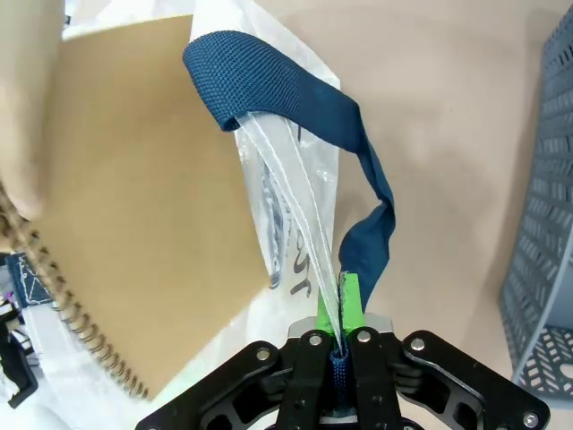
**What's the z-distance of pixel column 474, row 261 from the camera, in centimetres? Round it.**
28

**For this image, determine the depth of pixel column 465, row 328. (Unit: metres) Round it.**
0.29

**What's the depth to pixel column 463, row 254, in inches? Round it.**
11

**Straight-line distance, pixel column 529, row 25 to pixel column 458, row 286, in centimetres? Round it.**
29

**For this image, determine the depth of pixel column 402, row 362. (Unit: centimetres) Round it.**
9

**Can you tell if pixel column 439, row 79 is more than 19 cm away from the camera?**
yes

